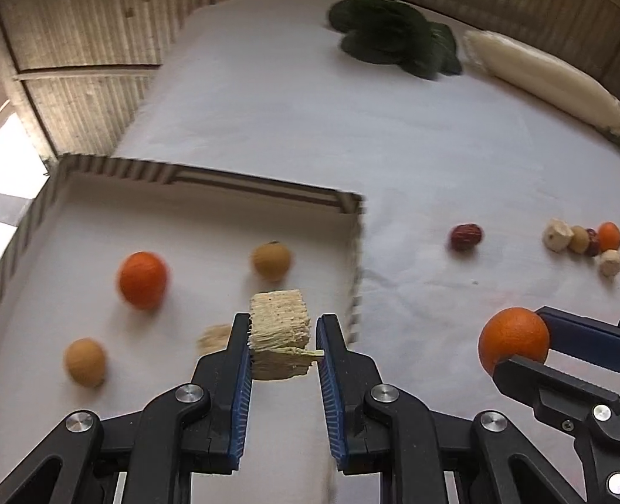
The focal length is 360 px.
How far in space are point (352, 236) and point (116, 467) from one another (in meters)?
0.198

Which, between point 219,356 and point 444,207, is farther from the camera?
point 444,207

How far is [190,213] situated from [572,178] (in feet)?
1.318

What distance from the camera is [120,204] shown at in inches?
9.36

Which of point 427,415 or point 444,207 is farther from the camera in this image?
point 444,207

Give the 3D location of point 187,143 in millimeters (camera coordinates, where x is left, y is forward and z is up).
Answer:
(102, 282, 91)

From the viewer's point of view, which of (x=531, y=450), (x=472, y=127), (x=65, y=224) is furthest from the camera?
(x=472, y=127)

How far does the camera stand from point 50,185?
0.208 meters

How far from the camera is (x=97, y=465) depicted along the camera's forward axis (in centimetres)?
5.8

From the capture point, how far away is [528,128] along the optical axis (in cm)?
36.2

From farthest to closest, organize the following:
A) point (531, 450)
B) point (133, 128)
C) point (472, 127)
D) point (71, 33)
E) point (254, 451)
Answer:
point (71, 33) > point (472, 127) > point (133, 128) > point (254, 451) > point (531, 450)

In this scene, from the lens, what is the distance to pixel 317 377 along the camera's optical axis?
19.8 cm

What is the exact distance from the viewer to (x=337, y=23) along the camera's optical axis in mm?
411

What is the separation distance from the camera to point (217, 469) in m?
0.068

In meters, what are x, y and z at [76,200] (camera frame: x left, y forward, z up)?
(0.178, 0.233, 0.039)

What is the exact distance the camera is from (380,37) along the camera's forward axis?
1.255ft

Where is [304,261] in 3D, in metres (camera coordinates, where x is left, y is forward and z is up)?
(0.003, 0.235, -0.006)

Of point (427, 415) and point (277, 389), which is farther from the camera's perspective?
point (277, 389)

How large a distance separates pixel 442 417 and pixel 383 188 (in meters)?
0.223

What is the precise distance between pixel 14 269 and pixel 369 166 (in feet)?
0.925

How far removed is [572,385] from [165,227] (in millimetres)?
245

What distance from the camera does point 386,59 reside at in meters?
0.387

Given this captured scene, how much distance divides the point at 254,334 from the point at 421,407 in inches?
2.06
